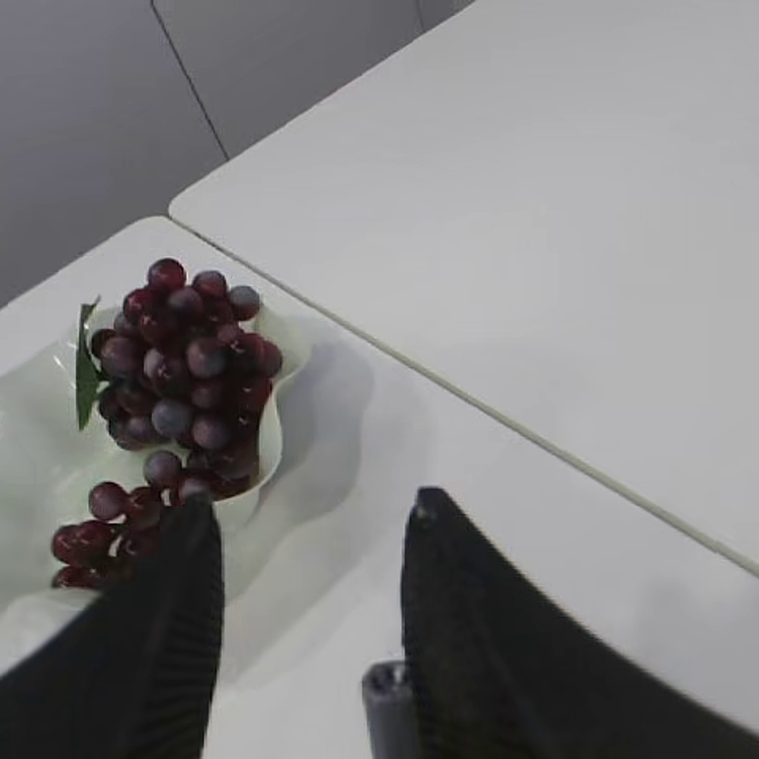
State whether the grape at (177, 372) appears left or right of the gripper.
Left!
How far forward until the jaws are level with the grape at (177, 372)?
22.1 cm along the approach axis.
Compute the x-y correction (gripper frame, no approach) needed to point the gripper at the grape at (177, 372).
It's 5.6 cm to the left and 8.3 cm down.
